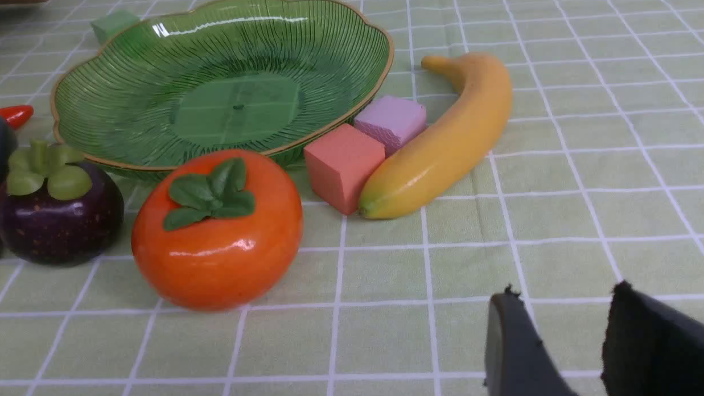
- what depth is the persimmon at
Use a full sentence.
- Measured from the camera, the persimmon is 233 millimeters away.
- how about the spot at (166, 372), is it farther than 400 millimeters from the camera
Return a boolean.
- false
